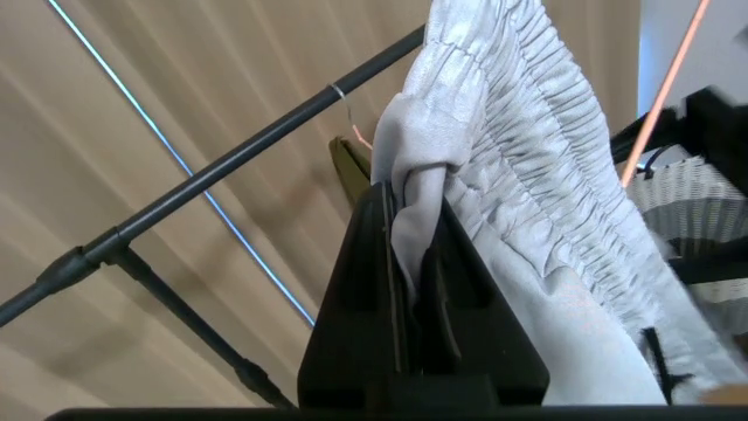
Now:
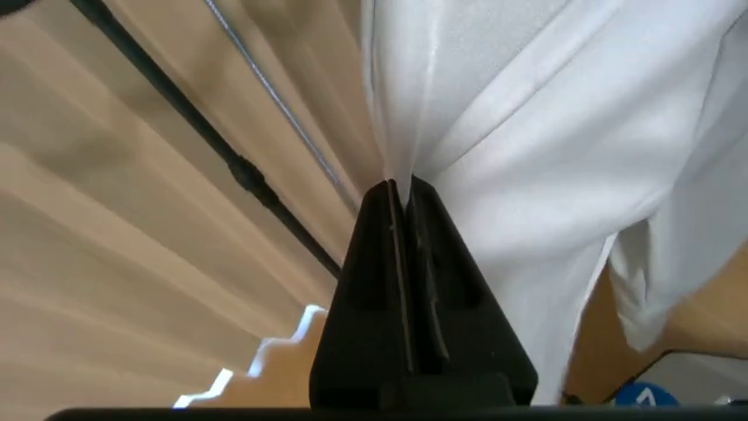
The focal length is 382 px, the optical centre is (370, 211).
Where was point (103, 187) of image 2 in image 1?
[103, 377]
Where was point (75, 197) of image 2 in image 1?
[74, 390]
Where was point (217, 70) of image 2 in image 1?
[222, 263]
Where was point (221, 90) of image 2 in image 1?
[224, 278]
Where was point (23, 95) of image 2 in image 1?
[47, 305]
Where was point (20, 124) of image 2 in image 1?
[38, 330]
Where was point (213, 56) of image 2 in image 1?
[219, 253]
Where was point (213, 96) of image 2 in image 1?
[216, 284]
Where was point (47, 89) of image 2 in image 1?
[69, 297]
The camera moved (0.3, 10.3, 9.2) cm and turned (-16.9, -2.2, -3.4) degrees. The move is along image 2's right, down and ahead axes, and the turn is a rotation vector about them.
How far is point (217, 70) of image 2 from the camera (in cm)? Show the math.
Match in image 1: (222, 263)
Lens distortion: small
Without the rotation = (222, 263) rotated by (16.9, 2.2, 3.4) degrees = (238, 141)
Parallax in y = 141 - 70 = 71 px
Pixels from centre = 141 - 211 = -70 px
Depth = (focal length * move down - pixels from centre * move ahead) / parallax = (382 * 10.3 - (-70) * 9.2) / 71 = (3934.6 - (-644)) / 71 = 4578.6 / 71 = 64.5 cm
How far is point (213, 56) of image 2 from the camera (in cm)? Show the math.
Match in image 1: (219, 253)
Lens distortion: small
Without the rotation = (219, 253) rotated by (16.9, 2.2, 3.4) degrees = (235, 131)
Parallax in y = 131 - 56 = 75 px
Pixels from centre = 131 - 211 = -80 px
Depth = (focal length * move down - pixels from centre * move ahead) / parallax = (382 * 10.3 - (-80) * 9.2) / 75 = (3934.6 - (-736)) / 75 = 4670.6 / 75 = 62.3 cm
